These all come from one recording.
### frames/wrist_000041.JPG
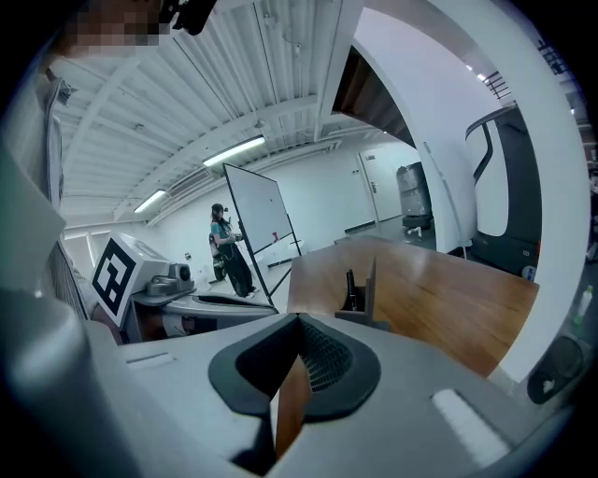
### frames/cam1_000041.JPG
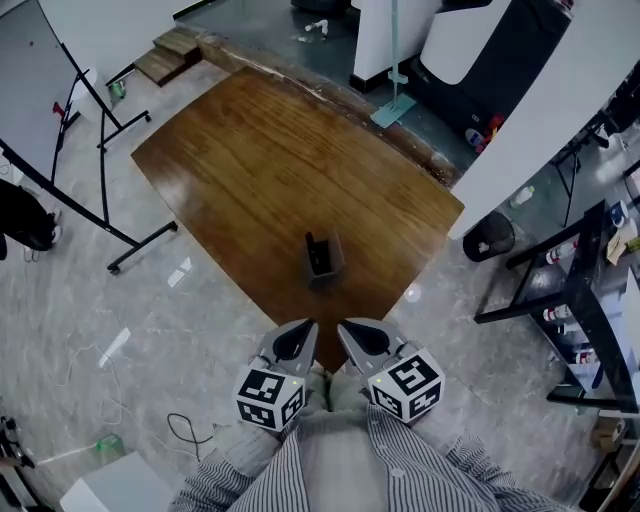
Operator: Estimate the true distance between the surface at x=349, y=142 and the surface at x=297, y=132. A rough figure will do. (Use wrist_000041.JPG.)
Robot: The vector from the surface at x=349, y=142 to the surface at x=297, y=132 has a length of 1.5 m.
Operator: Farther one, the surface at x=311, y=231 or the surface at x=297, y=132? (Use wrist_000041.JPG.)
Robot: Comparing how far the surface at x=311, y=231 and the surface at x=297, y=132 are from the camera, the farther is the surface at x=311, y=231.
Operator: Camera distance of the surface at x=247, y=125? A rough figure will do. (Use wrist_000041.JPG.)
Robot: The surface at x=247, y=125 has a depth from the camera of 1.7 m.
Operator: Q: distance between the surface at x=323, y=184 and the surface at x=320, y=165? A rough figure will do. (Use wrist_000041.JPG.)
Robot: The straight-line distance between the surface at x=323, y=184 and the surface at x=320, y=165 is 0.5 m.
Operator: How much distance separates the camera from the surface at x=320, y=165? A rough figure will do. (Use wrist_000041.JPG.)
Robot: The estimated depth of the surface at x=320, y=165 from the camera is 3.2 m.
